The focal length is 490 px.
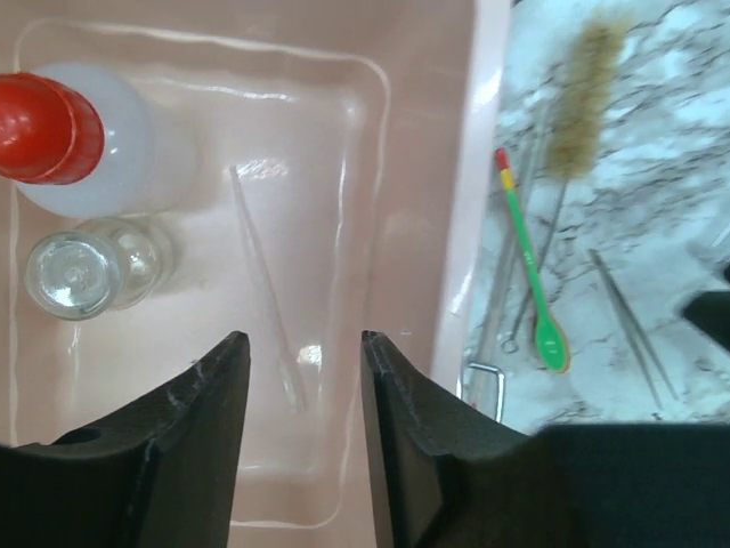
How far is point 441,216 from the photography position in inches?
6.47

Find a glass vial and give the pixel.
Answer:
(83, 273)

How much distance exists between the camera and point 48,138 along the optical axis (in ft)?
0.451

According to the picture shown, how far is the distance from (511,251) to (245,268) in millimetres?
164

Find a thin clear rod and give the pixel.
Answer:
(260, 263)

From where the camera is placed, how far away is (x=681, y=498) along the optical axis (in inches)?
1.30

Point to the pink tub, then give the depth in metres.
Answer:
[465, 171], 0.155 metres

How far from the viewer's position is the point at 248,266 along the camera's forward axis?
291 mm

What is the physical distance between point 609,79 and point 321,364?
0.247 meters

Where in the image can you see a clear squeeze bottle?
[89,137]

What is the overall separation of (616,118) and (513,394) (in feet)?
0.604

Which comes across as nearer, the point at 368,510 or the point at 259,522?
the point at 368,510

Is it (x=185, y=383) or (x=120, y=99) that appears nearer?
(x=185, y=383)

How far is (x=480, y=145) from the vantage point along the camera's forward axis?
6.10 inches

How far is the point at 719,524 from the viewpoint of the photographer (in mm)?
32

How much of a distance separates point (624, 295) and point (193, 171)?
27.9cm

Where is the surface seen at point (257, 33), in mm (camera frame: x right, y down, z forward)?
(-50, -111, 226)

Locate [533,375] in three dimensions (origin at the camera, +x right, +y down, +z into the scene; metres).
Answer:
(0.109, 0.066, 0.329)

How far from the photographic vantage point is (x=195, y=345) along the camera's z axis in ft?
0.963

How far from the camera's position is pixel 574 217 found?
0.317 metres

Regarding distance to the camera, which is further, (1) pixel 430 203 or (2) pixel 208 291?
(2) pixel 208 291
